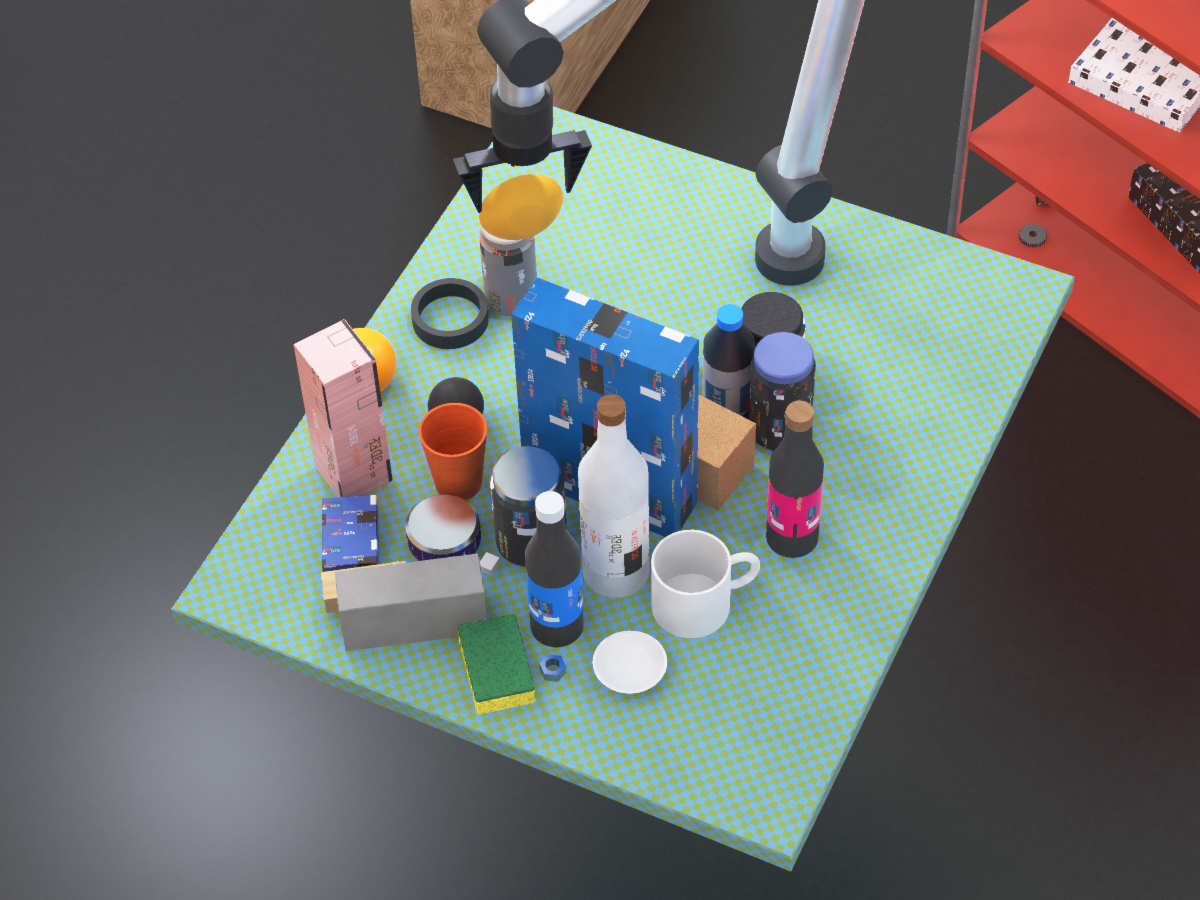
Query: what depth is the bowl @ (629, 662) at
Result: 9.6 ft.
Query: What depth would a depth sensor at the camera report for point (771, 498)?
Result: 9.7 ft.
Query: dist point (236, 799) to the bottle @ (554, 576)?
Result: 3.7 ft.
Query: Depth estimate for point (818, 488), please.
Result: 9.6 ft.
